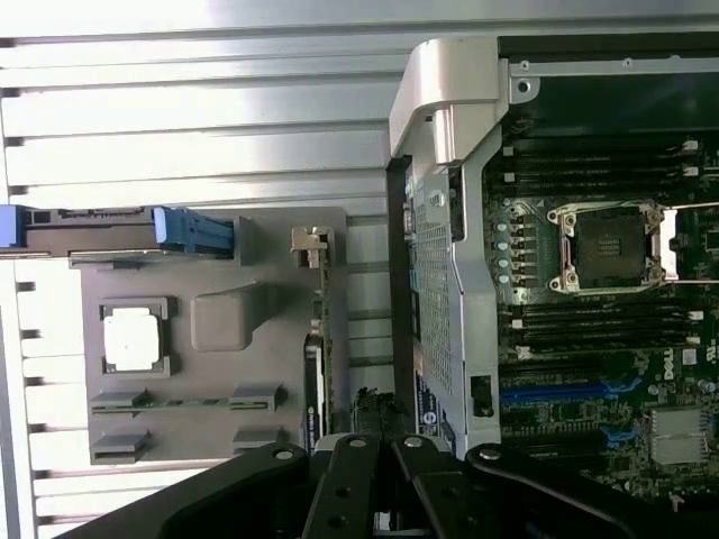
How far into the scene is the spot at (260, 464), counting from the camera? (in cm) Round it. 10cm
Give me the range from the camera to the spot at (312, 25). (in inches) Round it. 14in
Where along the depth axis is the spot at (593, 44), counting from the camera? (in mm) 204mm
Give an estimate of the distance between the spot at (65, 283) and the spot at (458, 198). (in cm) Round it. 33cm
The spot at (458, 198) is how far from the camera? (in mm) 221mm
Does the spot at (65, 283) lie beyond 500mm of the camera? No
